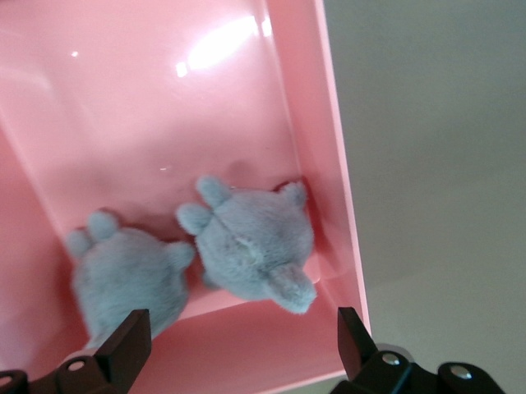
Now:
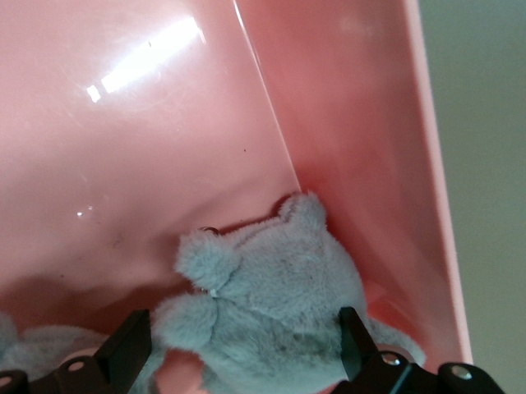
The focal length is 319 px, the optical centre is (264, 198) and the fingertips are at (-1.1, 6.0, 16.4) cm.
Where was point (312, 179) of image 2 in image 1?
[306, 175]
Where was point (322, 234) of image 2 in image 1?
[291, 206]
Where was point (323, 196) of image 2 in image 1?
[311, 191]
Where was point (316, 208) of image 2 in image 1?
[298, 192]
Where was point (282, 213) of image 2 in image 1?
[281, 191]
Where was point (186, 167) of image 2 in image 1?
[228, 147]
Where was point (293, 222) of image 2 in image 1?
[279, 195]
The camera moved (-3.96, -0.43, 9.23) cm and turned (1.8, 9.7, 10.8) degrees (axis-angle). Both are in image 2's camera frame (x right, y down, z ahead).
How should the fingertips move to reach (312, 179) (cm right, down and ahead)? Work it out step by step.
Match in image 1: (306, 175)
Lens distortion: small
Corrected for the turn = (306, 175) rotated by (-1.8, -9.7, -10.8) degrees = (248, 183)
Shift in x = 248 - 312 = -64 px
Pixels from centre = 248 - 264 = -16 px
Depth = (focal length * move right - pixels from centre * move ahead) / shift = (319 * (-3.96) - (-16) * 9.23) / (-64) = (-1263.24 - (-147.68)) / (-64) = -1115.56 / (-64) = 17.4 cm
Right of the camera = (x - centre x) * depth / focal length = (312 - 264) * 17.4 / 319 = 2.6 cm
Down from the camera = (y - centre y) * depth / focal length = (179 - 198) * 17.4 / 319 = -1.0 cm
From the fingertips = (right, down, depth) - fingertips = (2.6, -1.0, 17.4) - (-1.1, 6.0, 16.4) = (3.7, -7.0, 1.0) cm
Between the fingers? no
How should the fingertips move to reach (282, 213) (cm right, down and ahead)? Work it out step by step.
Match in image 1: (281, 191)
Lens distortion: small
Corrected for the turn = (281, 191) rotated by (-1.8, -9.7, -10.8) degrees = (226, 203)
Shift in x = 226 - 282 = -56 px
Pixels from centre = 226 - 264 = -38 px
Depth = (focal length * move right - pixels from centre * move ahead) / shift = (319 * (-3.96) - (-38) * 9.23) / (-56) = (-1263.24 - (-350.74)) / (-56) = -912.5 / (-56) = 16.3 cm
Right of the camera = (x - centre x) * depth / focal length = (282 - 264) * 16.3 / 319 = 0.9 cm
Down from the camera = (y - centre y) * depth / focal length = (213 - 198) * 16.3 / 319 = 0.8 cm
From the fingertips = (right, down, depth) - fingertips = (0.9, 0.8, 16.3) - (-1.1, 6.0, 16.4) = (2.0, -5.2, -0.1) cm
Between the fingers? no
